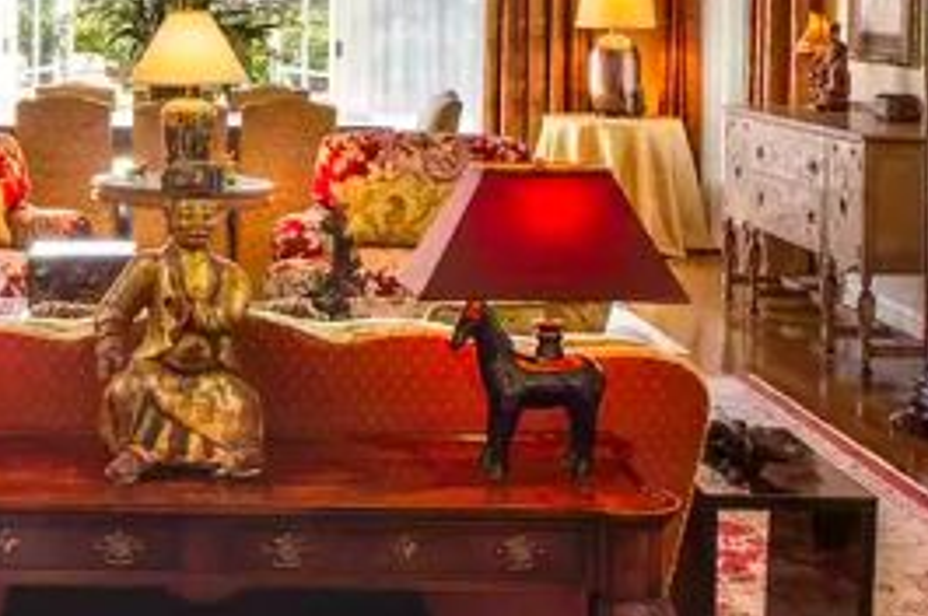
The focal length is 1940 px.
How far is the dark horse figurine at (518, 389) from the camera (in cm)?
279.7
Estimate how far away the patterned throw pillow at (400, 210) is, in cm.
669.1
